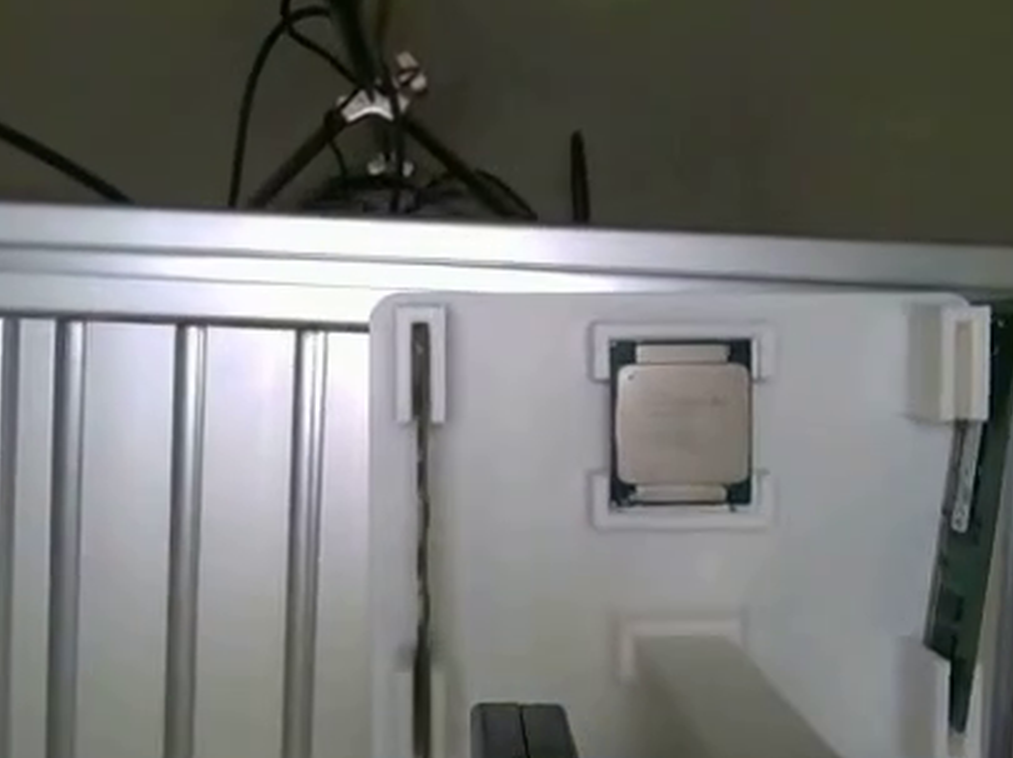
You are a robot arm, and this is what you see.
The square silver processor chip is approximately 4.2 cm in width.
